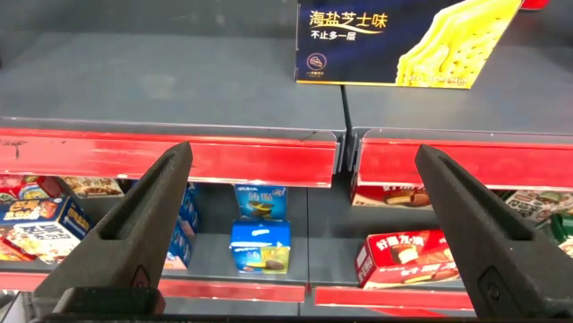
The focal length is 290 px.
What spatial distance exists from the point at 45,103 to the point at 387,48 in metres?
0.30

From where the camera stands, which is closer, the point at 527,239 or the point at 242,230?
the point at 527,239

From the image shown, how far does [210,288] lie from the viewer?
549mm

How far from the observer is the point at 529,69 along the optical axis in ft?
0.93

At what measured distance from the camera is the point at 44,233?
467 millimetres

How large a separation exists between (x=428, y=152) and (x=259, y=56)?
22.6 centimetres

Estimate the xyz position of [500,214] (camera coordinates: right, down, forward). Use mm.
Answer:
(64, 16, 85)

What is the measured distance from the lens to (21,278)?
0.55 metres

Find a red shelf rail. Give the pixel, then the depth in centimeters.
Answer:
(224, 157), 23.6 centimeters

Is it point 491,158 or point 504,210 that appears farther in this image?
point 491,158

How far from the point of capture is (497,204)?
0.283 feet

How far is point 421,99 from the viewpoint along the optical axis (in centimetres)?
25.6

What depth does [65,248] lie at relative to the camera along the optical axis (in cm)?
50.2

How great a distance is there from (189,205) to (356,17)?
18.58 inches

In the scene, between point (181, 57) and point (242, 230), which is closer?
point (181, 57)

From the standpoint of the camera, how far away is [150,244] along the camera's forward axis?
0.08m

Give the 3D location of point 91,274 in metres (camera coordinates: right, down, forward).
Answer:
(-0.044, 0.026, 0.066)

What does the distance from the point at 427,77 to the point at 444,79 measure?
1.6 cm
